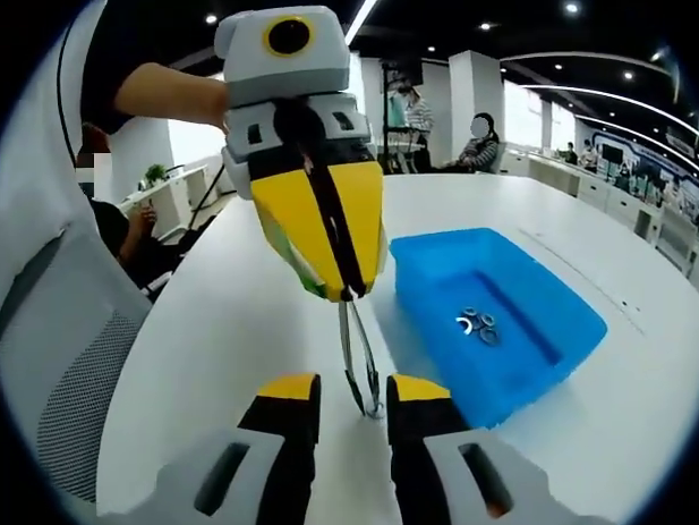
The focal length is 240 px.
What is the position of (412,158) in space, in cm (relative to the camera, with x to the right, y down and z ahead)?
(62.6, -104.6, 217.2)

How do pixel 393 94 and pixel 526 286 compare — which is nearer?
pixel 526 286

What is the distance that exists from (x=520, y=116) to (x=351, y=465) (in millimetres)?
6030

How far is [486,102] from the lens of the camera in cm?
289.0

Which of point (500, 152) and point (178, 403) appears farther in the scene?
point (500, 152)

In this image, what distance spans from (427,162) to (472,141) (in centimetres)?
56.1

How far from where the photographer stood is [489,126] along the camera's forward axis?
5.324 ft

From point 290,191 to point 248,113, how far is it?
0.079 metres

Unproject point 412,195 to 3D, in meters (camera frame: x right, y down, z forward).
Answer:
(0.141, -0.150, 0.508)

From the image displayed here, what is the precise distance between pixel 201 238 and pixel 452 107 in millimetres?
4707

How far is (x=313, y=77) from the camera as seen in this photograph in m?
0.110

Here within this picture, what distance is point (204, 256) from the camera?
1.072 ft

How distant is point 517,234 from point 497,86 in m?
4.521

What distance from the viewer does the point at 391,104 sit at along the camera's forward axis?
1.580 meters

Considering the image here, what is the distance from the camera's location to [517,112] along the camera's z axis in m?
3.442

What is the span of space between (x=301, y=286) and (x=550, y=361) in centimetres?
24.7

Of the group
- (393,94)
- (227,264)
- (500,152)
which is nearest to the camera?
(227,264)

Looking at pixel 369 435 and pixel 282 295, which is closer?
pixel 369 435

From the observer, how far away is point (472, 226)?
35.3 cm

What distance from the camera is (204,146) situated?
139.06 inches

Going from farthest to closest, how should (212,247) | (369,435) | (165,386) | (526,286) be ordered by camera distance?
(212,247) → (526,286) → (165,386) → (369,435)

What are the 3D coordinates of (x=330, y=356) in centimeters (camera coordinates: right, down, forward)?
(-1.5, 7.0, 16.9)

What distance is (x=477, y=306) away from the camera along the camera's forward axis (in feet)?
0.641
